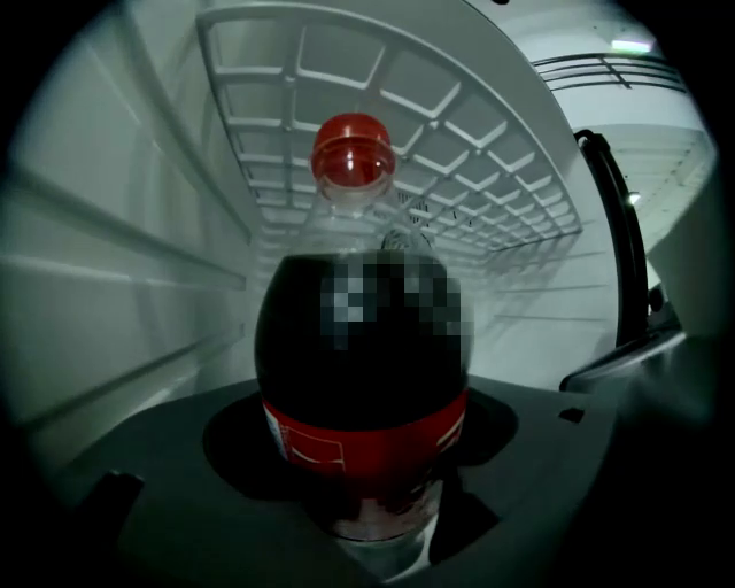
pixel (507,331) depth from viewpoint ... 235 mm
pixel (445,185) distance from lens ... 118 mm
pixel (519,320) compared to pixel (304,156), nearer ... pixel (304,156)
